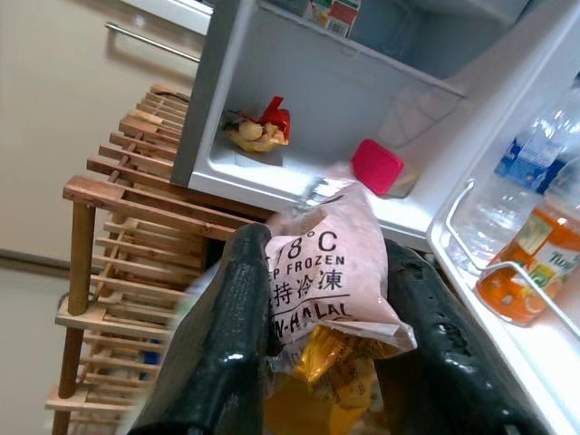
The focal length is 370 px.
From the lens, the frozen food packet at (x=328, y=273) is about 6.8 centimetres away.
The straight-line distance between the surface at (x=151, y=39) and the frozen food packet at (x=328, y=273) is 79.7 centimetres.
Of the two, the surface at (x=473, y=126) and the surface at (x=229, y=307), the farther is the surface at (x=473, y=126).
